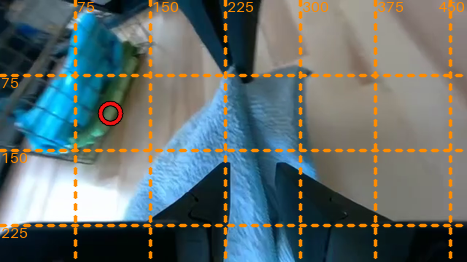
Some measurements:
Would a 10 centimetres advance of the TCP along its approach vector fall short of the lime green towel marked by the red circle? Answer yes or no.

Yes.

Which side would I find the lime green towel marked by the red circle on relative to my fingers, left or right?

left

